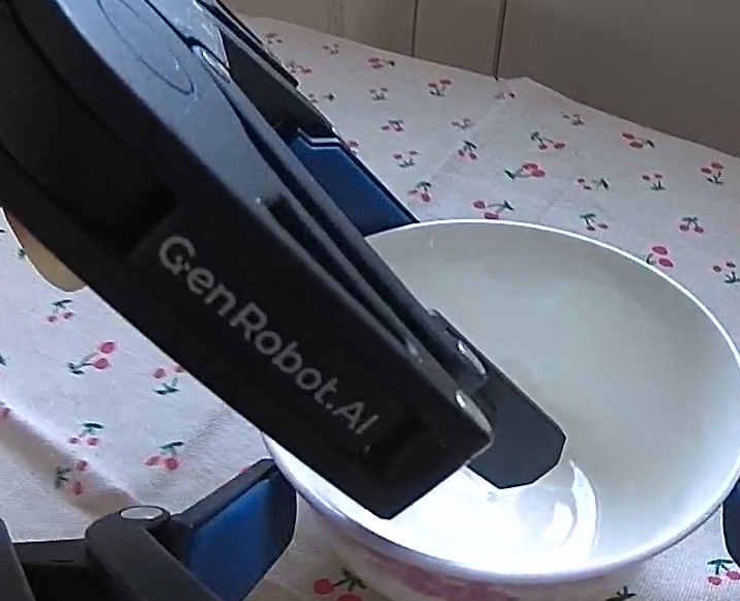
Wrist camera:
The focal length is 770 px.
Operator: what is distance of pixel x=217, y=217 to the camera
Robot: roughly 7.4 cm
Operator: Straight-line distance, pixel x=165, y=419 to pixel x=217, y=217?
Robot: roughly 17.2 cm
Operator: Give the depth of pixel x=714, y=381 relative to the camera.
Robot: roughly 15.2 cm
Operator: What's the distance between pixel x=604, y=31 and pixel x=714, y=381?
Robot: roughly 51.6 cm
